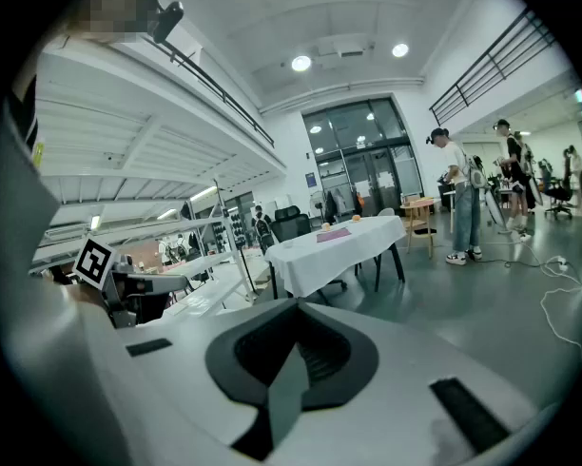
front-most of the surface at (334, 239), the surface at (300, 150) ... The surface at (334, 239).
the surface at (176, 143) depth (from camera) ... 1.78 m.
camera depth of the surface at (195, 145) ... 2.08 m.
